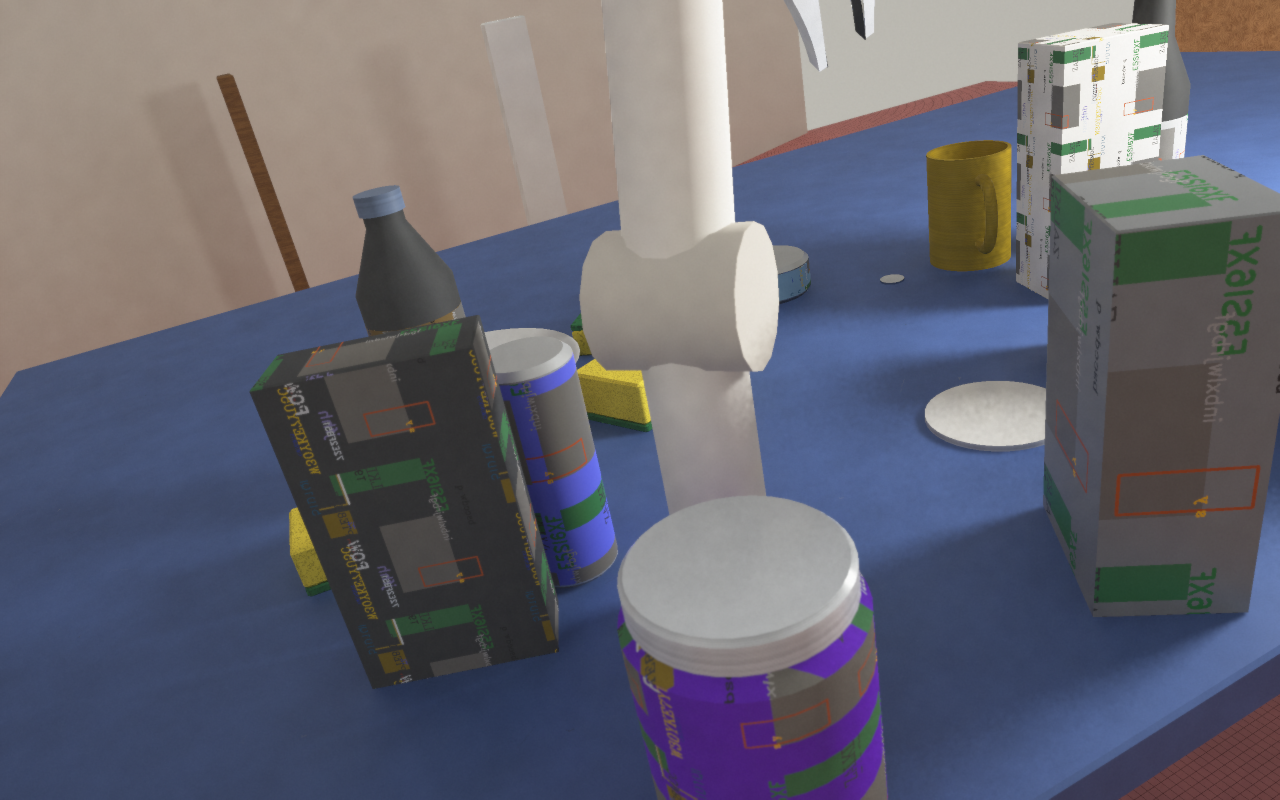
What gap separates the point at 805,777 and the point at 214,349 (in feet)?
3.081

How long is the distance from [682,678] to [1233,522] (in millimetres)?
258

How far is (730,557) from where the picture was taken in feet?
0.937

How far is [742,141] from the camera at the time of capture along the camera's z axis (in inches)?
201.17

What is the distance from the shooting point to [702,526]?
30.4cm

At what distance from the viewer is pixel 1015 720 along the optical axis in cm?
35.4

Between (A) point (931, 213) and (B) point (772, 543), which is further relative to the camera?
(A) point (931, 213)

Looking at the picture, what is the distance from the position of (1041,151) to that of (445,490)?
0.547 m

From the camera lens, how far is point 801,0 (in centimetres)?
55.7

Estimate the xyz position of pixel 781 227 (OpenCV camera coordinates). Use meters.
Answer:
(0.170, -0.208, 1.046)

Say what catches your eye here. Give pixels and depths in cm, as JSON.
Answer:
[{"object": "mug", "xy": [969, 205], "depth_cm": 78.2}, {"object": "jar", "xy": [753, 654], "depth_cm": 25.1}]

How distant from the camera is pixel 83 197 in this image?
2.680m

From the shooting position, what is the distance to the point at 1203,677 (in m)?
0.356

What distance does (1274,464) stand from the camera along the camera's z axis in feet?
1.550

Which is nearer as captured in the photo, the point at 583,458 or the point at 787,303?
the point at 583,458

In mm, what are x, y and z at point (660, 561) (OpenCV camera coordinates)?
(7, 54, 290)

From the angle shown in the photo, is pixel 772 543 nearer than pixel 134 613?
Yes

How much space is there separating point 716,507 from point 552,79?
13.060 feet
